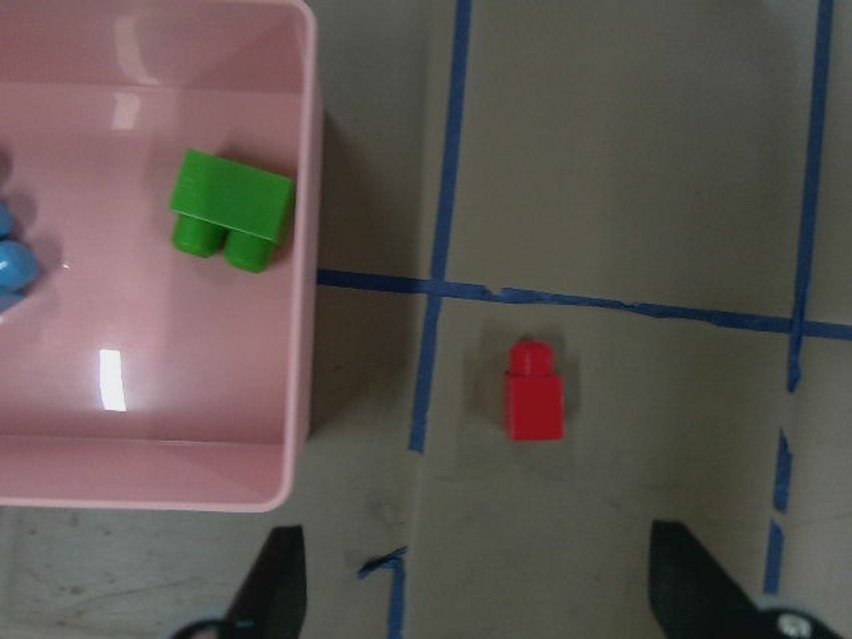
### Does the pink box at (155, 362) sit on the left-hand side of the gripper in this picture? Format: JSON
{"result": true}

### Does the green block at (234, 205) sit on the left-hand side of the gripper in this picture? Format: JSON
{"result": true}

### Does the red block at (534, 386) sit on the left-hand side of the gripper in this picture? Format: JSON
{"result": false}

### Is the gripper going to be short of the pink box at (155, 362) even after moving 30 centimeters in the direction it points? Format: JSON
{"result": false}

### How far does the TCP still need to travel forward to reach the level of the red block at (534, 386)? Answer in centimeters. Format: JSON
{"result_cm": 20.2}

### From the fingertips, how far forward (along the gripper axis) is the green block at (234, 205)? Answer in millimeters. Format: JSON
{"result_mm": 202}

